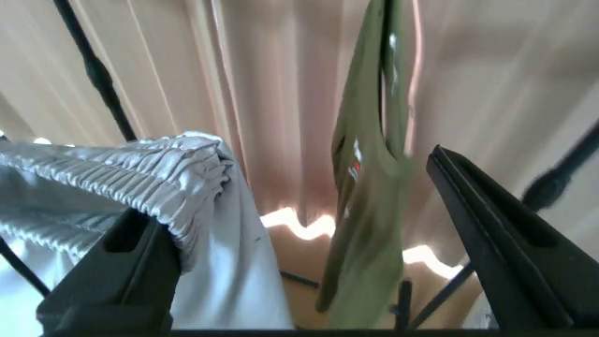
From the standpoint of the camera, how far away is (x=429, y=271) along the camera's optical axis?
1.15 m

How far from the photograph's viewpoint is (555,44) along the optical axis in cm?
51.6

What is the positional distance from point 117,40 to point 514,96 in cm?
93.8

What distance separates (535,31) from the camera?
0.50 meters

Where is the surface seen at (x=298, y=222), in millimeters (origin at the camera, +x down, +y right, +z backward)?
(214, -1, -1203)

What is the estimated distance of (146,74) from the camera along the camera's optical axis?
34.45 inches

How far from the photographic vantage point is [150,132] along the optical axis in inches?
40.88

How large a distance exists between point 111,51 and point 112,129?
40.0cm

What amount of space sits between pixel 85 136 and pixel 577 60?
1.45m

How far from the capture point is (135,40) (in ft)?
2.59

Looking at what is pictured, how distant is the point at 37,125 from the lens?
1.13m

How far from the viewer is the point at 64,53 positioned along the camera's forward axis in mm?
846

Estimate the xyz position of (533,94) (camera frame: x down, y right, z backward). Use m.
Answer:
(-0.147, 0.466, -0.597)

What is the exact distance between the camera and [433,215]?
954 mm

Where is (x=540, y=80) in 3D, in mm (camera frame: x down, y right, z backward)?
(-166, 462, -573)
